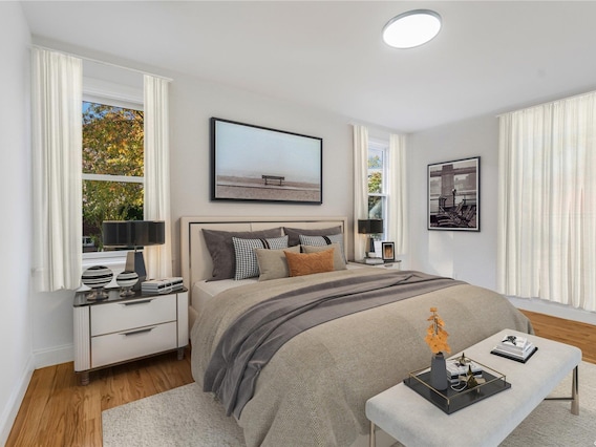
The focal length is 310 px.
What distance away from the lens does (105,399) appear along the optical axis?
2048 millimetres

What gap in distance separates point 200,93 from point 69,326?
2.46m

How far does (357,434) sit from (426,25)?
8.40ft

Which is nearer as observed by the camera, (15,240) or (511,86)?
(15,240)

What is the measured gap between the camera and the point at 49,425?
1783mm

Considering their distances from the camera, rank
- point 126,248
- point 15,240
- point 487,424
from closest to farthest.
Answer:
point 487,424 → point 15,240 → point 126,248

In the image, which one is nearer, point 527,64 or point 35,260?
point 35,260

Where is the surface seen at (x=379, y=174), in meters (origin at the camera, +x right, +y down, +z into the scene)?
(1.32, -0.79, 5.00)

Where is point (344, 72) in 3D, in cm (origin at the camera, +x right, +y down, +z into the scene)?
(46, -148, 304)

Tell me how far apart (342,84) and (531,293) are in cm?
345

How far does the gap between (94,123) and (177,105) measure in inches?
29.3

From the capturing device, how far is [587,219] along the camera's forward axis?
3.43m

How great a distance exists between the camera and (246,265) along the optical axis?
2842mm

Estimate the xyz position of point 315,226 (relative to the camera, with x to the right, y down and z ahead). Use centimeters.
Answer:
(21, 3, 382)

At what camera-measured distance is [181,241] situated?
117 inches

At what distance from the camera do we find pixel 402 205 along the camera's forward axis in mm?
5000

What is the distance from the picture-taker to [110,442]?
1.65 m

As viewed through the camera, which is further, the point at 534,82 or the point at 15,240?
the point at 534,82

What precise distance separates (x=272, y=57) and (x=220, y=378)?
8.42 feet

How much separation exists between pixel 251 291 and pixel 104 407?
1.16 meters

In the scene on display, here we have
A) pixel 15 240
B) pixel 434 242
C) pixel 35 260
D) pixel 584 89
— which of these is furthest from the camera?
pixel 434 242

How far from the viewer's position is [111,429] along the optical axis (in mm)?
1745

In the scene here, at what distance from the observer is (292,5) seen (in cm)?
206
